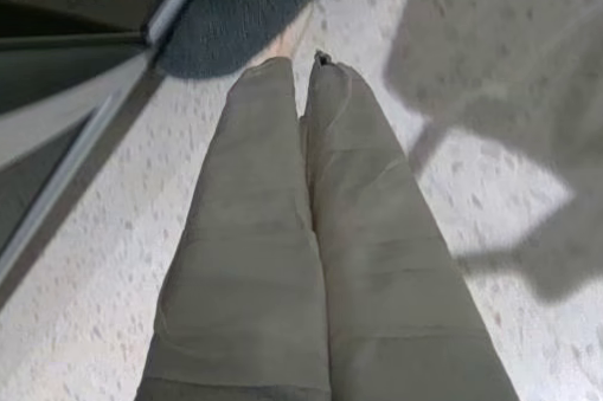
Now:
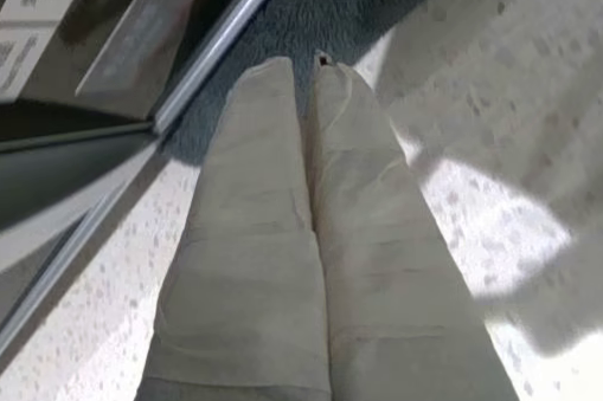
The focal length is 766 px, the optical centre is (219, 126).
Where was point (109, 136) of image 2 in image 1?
[106, 43]
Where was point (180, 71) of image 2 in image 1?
out of view
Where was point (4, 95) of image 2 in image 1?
out of view
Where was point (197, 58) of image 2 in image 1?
out of view
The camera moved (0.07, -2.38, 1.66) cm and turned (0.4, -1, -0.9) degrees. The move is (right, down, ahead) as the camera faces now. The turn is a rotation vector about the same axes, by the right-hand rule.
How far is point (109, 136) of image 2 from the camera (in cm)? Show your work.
Match in image 1: (106, 43)
Lens distortion: small
Without the rotation = (106, 43) rotated by (-0.4, 1, 0.9) degrees = (121, 47)
Disparity in y = 47 - 136 = -89 px
Pixels from centre = 47 - 126 = -79 px
Depth = (focal length * move down - pixels from centre * move ahead) / disparity = (766 * (-2.38) - (-79) * 1.66) / (-89) = (-1823.08 - (-131.14)) / (-89) = -1691.94 / (-89) = 19.0 cm
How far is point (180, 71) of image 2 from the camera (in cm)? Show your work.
Match in image 1: out of view, so can't triangulate
Estimated depth: about 18.2 cm
